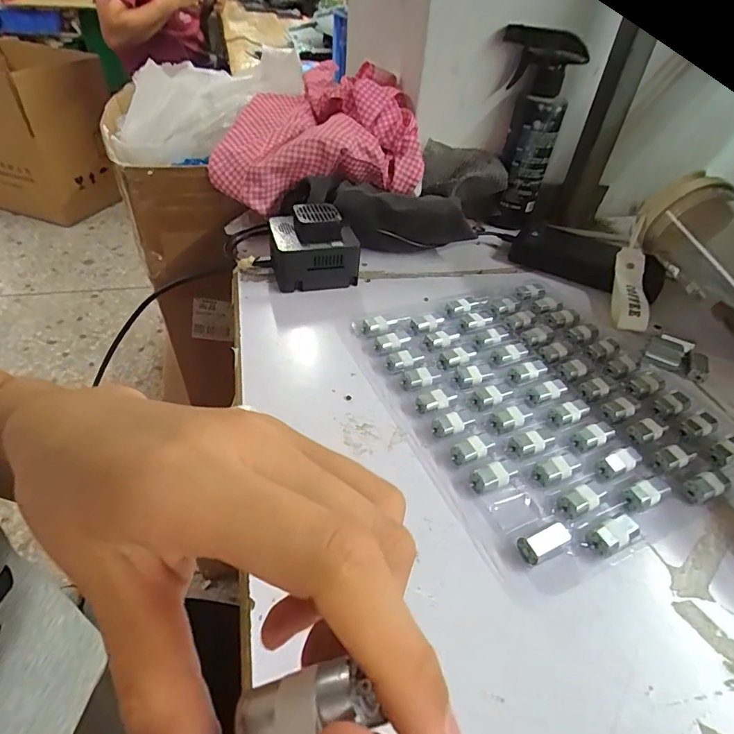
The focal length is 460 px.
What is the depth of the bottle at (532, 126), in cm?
55.5
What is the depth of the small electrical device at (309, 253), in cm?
45.0
